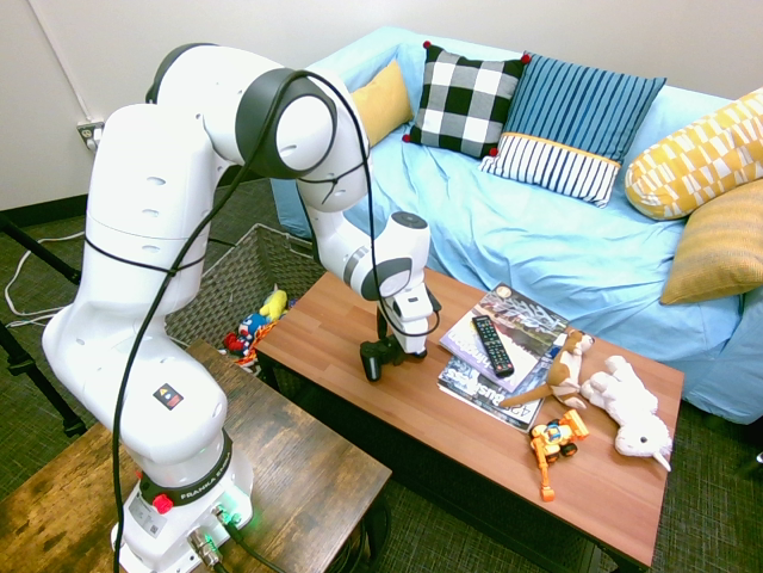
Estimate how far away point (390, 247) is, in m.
0.851
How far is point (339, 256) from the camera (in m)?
0.871
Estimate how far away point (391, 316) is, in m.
1.028
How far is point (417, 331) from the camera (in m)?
0.948
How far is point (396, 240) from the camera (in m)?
0.857
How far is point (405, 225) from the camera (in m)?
0.864
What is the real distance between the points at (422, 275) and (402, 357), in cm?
21.1
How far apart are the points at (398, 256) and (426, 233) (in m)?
0.073
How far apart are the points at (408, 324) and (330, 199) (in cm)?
35.9
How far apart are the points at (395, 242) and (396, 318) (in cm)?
20.6
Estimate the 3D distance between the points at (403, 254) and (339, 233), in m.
0.123
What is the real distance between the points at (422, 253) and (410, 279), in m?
0.054
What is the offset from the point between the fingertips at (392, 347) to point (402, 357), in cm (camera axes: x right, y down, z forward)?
2.0, 1.4, -5.2
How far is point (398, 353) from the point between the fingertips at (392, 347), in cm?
5.8
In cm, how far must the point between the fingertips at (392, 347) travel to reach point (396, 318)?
13.0
